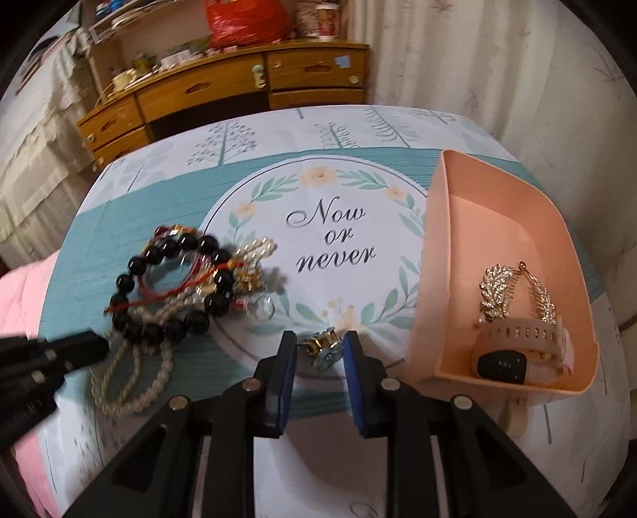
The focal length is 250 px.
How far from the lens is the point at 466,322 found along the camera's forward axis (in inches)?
5.18

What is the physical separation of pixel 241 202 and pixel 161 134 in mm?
877

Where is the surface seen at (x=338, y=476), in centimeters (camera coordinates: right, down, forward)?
(1.0, 10.3, 9.2)

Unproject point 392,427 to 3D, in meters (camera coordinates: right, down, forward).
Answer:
(0.022, 0.047, 0.062)

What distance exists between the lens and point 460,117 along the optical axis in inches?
12.56

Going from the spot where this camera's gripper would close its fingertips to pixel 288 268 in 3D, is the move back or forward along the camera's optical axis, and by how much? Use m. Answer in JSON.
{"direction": "forward", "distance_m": 0.027}

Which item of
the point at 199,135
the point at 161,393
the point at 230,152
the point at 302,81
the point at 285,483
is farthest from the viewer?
the point at 302,81

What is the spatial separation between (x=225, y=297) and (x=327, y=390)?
77mm

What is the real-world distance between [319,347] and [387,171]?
0.17 m

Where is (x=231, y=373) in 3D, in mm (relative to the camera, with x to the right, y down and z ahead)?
(-49, 55, 121)

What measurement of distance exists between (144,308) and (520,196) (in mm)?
318

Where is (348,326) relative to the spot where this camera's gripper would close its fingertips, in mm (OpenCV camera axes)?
(15, -7, 6)

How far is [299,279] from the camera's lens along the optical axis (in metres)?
0.15

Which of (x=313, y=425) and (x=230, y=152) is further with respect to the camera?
(x=230, y=152)

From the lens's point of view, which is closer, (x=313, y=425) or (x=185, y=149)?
(x=313, y=425)

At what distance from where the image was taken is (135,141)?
654 mm

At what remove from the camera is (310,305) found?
14.3cm

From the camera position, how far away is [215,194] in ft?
0.65

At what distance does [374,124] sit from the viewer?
0.869ft

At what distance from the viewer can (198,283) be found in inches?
5.65

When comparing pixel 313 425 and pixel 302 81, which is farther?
pixel 302 81

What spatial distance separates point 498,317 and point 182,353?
0.658ft

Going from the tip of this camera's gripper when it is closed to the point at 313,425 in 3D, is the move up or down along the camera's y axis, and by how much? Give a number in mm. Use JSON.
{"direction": "down", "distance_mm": 40}

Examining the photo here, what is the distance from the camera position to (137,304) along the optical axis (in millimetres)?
133

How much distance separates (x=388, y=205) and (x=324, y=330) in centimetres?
11.5

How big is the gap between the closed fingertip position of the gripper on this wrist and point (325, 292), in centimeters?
3.2

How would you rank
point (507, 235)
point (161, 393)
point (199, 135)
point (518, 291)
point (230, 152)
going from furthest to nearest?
1. point (199, 135)
2. point (230, 152)
3. point (507, 235)
4. point (518, 291)
5. point (161, 393)
